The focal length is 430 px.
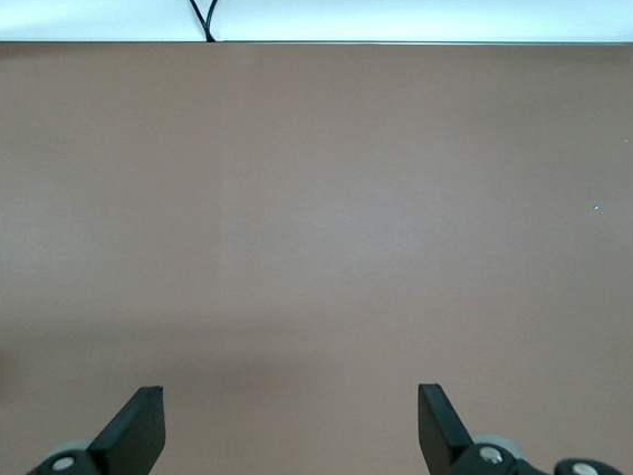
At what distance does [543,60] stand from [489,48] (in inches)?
3.47

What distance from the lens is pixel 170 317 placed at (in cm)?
64.6

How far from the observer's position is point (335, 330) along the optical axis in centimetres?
64.9

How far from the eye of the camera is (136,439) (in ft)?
0.418

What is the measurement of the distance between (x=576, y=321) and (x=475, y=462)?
66.7 centimetres

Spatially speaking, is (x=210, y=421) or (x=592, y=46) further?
(x=592, y=46)

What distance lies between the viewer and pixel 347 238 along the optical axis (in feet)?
2.158

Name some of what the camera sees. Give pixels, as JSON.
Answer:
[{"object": "black cable", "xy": [209, 36]}]

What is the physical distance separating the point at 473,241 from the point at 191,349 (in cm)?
45.7

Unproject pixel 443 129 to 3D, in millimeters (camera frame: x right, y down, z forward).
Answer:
(198, -169, 670)

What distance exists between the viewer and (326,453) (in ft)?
2.097

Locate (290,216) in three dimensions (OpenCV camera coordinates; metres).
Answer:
(-0.039, -0.032, 0.658)

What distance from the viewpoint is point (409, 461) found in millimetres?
640

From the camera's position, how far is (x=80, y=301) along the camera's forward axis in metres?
0.645

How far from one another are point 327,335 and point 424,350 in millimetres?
148

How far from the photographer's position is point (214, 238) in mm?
654
